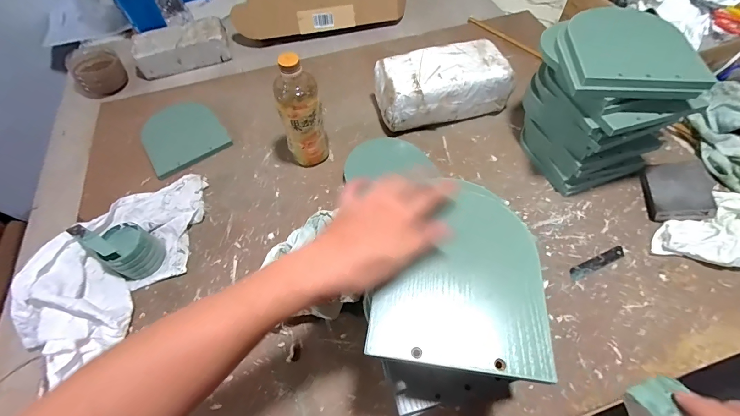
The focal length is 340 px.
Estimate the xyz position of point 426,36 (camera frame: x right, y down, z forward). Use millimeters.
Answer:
(144, -440, 863)

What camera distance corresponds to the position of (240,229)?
567mm

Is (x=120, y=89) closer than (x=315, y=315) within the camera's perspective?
No

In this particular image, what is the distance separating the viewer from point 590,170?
0.54m

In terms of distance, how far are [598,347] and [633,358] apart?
40 millimetres

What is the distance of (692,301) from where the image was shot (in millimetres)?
466

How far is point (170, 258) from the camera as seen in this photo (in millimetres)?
542

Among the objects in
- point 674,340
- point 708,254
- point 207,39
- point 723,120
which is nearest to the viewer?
point 674,340

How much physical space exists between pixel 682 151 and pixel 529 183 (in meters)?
0.30

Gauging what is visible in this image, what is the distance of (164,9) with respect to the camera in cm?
92.3

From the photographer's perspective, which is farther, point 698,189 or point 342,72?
point 342,72

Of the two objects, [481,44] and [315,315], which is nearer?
[315,315]

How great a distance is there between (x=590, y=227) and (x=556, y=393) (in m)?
0.27

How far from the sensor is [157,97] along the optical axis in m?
0.77

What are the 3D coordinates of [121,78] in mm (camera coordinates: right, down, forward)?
(-592, -309, 798)

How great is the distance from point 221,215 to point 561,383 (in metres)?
0.56

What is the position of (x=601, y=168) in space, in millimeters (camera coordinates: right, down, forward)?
(375, -64, 544)

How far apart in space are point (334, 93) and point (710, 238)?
2.296 feet

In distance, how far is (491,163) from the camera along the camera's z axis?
0.63m

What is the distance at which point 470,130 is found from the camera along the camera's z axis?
672 millimetres

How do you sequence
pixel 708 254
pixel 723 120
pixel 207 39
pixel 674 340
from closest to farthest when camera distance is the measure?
pixel 674 340 < pixel 708 254 < pixel 723 120 < pixel 207 39

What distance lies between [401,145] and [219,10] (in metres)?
0.87

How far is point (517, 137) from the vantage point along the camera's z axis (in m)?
0.66
